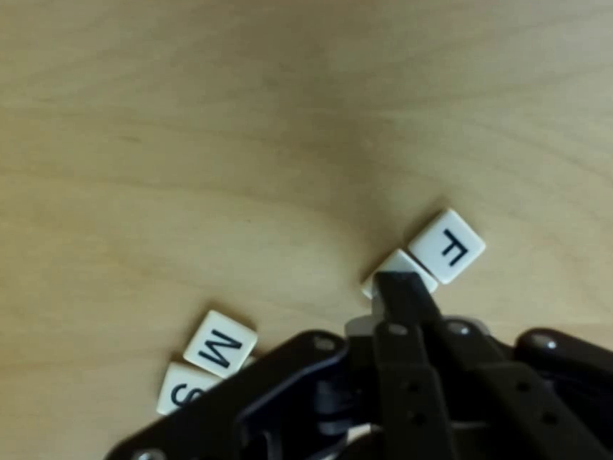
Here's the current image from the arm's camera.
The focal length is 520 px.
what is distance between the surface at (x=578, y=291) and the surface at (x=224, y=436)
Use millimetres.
About 139mm
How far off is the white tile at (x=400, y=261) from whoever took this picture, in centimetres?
About 16.9cm
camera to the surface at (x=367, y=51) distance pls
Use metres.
About 0.152m
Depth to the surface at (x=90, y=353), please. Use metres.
About 0.170m
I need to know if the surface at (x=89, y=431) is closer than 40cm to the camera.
Yes
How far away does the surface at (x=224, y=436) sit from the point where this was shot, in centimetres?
About 9.0cm
